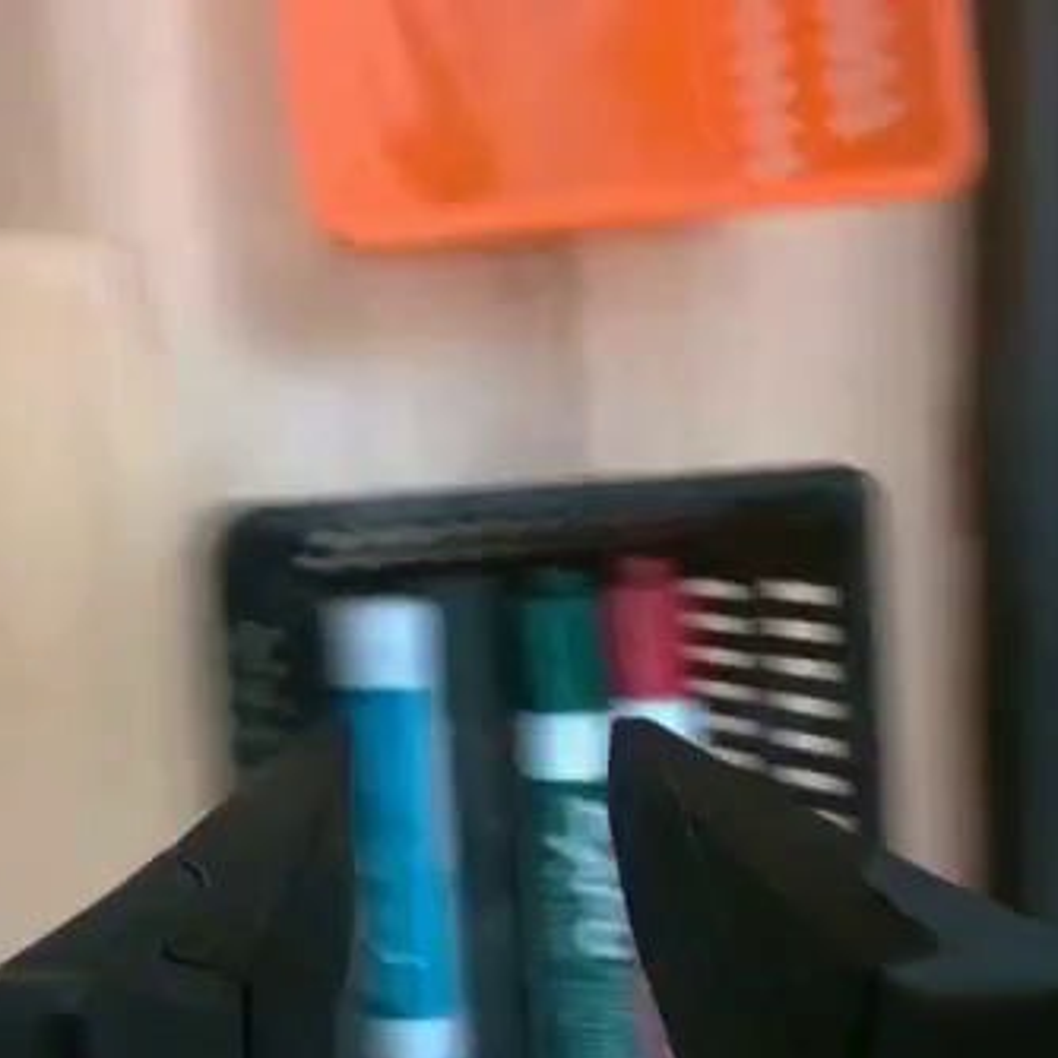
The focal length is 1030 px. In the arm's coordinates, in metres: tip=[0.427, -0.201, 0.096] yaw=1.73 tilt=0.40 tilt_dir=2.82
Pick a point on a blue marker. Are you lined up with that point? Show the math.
Blue marker: pixel (384, 631)
Spot straight below the gripper: (352, 671)
Error right in the picture ~ 0.006 m
Error up in the picture ~ 0.007 m
Picture right, in the arm's axes = (cos(yaw), sin(yaw)) = (cos(1.73), sin(1.73)) = (-0.159, 0.987)
Picture up, in the arm's axes = (-sin(yaw), cos(yaw)) = (-0.987, -0.159)
Move = error right * picture right + error up * picture up = 0.006 * (-0.159, 0.987) + 0.007 * (-0.987, -0.159) = (-0.008, 0.005) m
New position = tip + move = (0.427, -0.201) + (-0.008, 0.005) = (0.419, -0.196) m
Distance to move = sqrt((-0.008)**2 + 0.005**2) = 0.009 m
Lined up (within 0.02 m)? 0.009 < 0.02, so yes
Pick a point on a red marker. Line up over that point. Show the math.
Red marker: pixel (644, 600)
Spot straight below the gripper: (352, 671)
Error right in the picture ~ 0.059 m
Error up in the picture ~ 0.013 m
Picture right, in the arm's axes = (cos(yaw), sin(yaw)) = (cos(1.73), sin(1.73)) = (-0.159, 0.987)
Picture up, in the arm's axes = (-sin(yaw), cos(yaw)) = (-0.987, -0.159)
Move = error right * picture right + error up * picture up = 0.059 * (-0.159, 0.987) + 0.013 * (-0.987, -0.159) = (-0.022, 0.056) m
New position = tip + move = (0.427, -0.201) + (-0.022, 0.056) = (0.405, -0.145) m
Distance to move = sqrt((-0.022)**2 + 0.056**2) = 0.060 m
Lined up before moving (within 0.02 m)? 0.060 >= 0.02, so no
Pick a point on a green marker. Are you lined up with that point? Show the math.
Green marker: pixel (581, 939)
Spot straight below the gripper: (352, 671)
Error right in the picture ~ 0.047 m
Error up in the picture ~ -0.055 m
Picture right, in the arm's axes = (cos(yaw), sin(yaw)) = (cos(1.73), sin(1.73)) = (-0.159, 0.987)
Picture up, in the arm's axes = (-sin(yaw), cos(yaw)) = (-0.987, -0.159)
Move = error right * picture right + error up * picture up = 0.047 * (-0.159, 0.987) + (-0.055) * (-0.987, -0.159) = (0.047, 0.055) m
New position = tip + move = (0.427, -0.201) + (0.047, 0.055) = (0.474, -0.146) m
Distance to move = sqrt(0.047**2 + 0.055**2) = 0.072 m
Lined up (within 0.02 m)? 0.072 >= 0.02, so no
